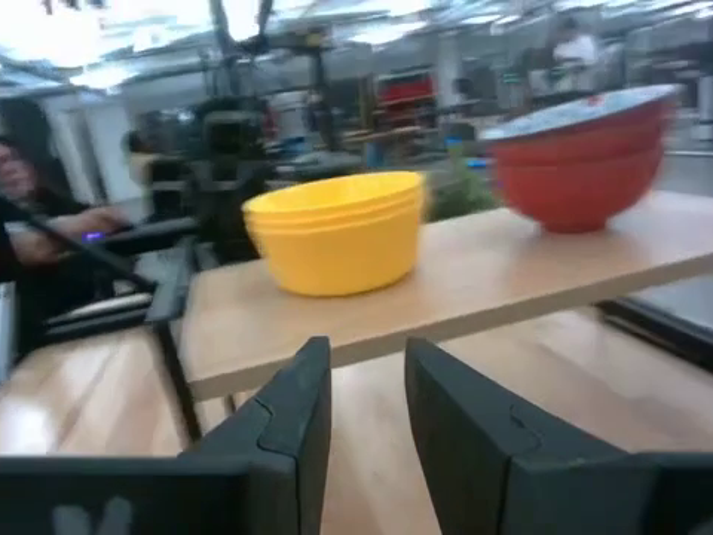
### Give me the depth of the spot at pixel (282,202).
35.6 centimetres

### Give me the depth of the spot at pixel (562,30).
381.9 centimetres

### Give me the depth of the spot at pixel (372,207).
27.2 centimetres

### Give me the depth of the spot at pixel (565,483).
4.9 centimetres

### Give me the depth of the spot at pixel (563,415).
38.9 centimetres

